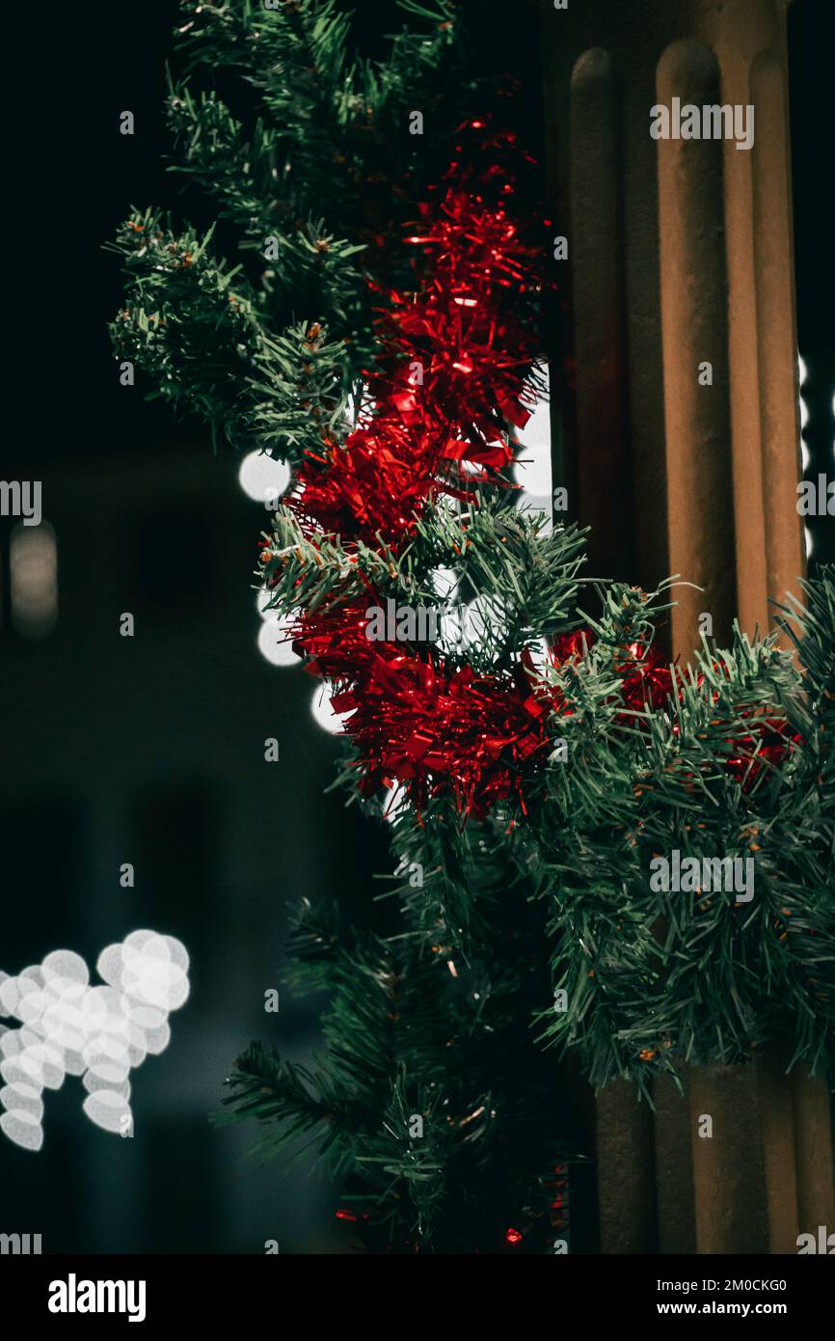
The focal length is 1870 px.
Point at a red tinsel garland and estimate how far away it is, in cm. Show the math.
Position in the image: (422, 460)
Endpoints: (439, 787), (466, 127)
Span in the image = √((466 - 439)² + (787 - 127)²) = 661 px
True span ≈ 38.0 cm
Depth = focal length × true span / span in the image = 1870 × 38.0 / 661 = 107.5 cm
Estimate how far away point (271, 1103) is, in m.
1.18
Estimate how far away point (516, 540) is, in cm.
101.2
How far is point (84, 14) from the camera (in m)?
1.40
